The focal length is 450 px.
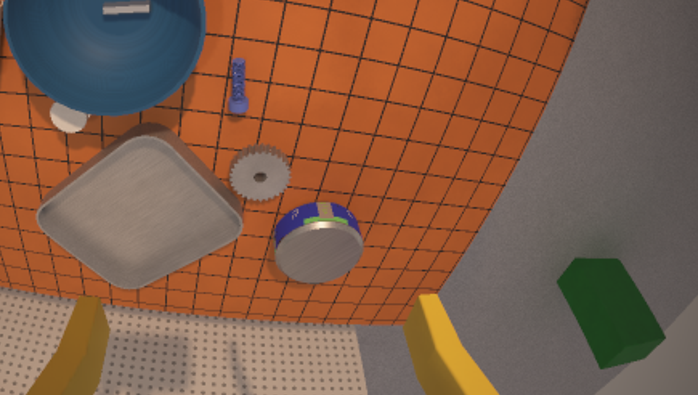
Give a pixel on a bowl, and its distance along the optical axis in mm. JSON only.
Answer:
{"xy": [90, 40], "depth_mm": 267}

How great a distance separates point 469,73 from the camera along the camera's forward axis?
1.200 ft

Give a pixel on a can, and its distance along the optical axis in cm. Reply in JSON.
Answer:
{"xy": [316, 243], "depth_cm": 40.5}

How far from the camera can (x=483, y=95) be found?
0.384 metres

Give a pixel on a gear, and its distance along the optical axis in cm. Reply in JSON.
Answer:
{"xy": [255, 180], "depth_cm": 37.4}

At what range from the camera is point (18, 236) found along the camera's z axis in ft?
1.218

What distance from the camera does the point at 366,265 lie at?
0.495 m

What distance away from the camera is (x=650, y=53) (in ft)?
5.071

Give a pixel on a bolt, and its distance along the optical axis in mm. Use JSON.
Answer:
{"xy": [238, 87], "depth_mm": 316}

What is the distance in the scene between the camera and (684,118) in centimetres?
183.6

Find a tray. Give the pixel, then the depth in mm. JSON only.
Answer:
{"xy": [142, 209], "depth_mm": 379}

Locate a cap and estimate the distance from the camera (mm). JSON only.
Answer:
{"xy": [68, 118], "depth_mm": 276}

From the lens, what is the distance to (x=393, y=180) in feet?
1.388

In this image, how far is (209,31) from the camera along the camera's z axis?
0.965 feet
